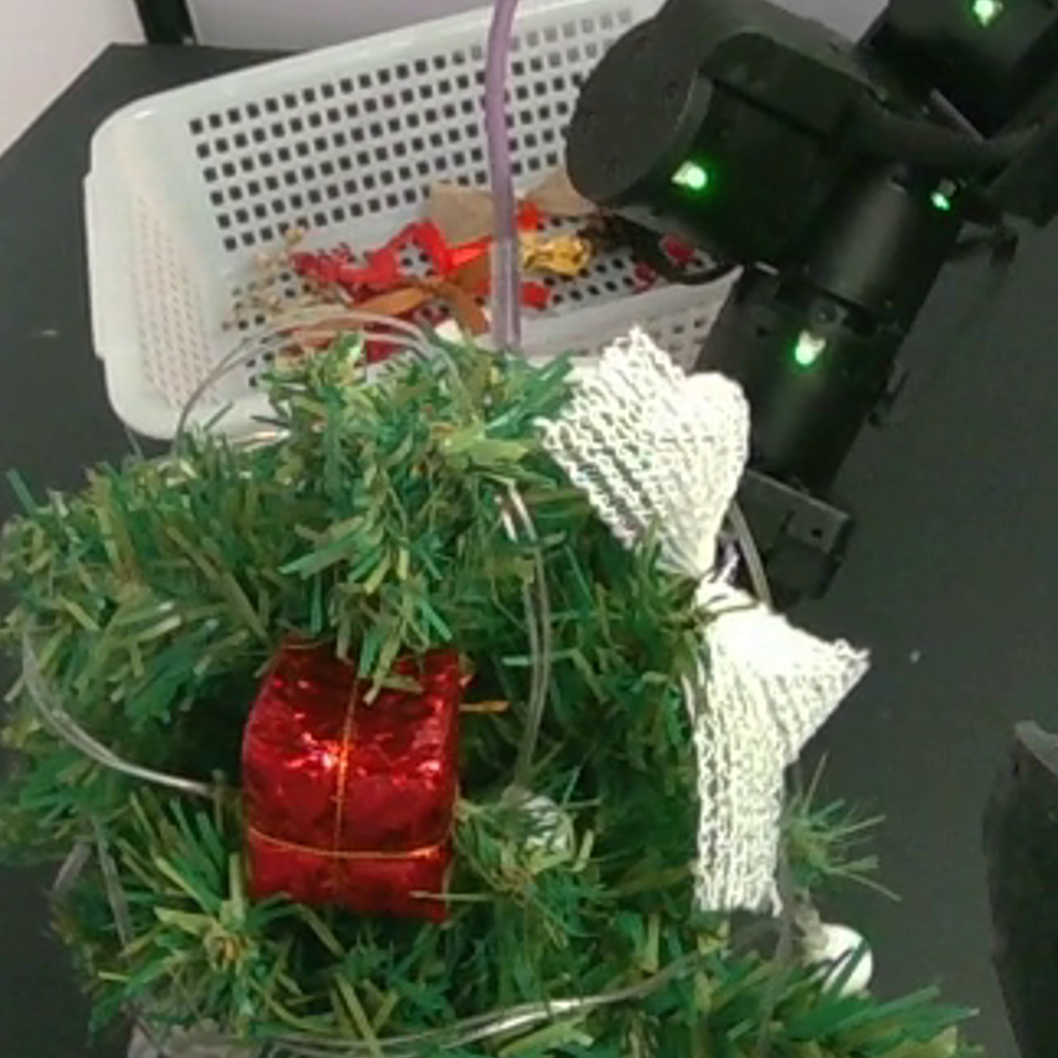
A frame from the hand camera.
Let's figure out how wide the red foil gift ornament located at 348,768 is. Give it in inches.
The red foil gift ornament located at 348,768: about 1.4 in.
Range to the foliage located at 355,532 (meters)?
About 0.197 m from the camera.
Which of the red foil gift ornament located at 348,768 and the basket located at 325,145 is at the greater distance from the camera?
The basket, by depth.
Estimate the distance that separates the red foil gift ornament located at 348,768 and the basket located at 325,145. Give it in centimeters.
Somewhere around 53.1 cm.
